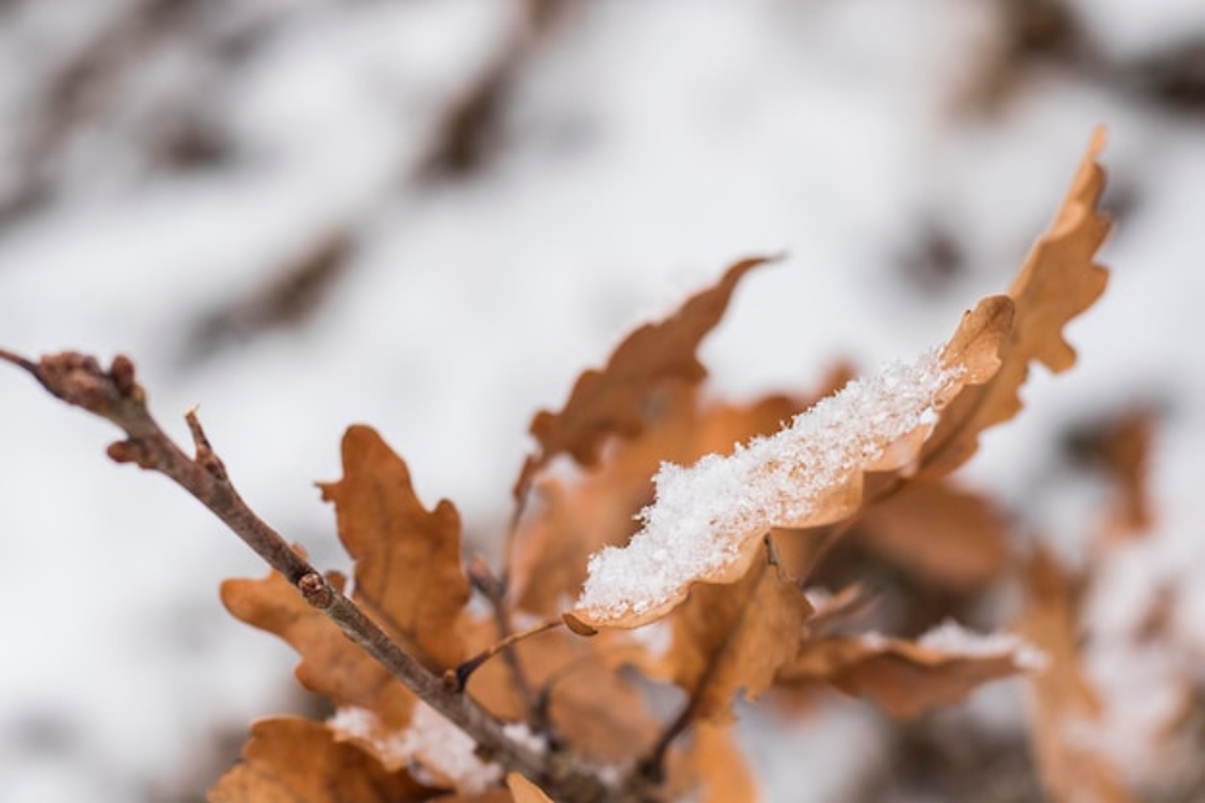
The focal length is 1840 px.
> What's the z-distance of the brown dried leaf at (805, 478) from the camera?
21.2 cm
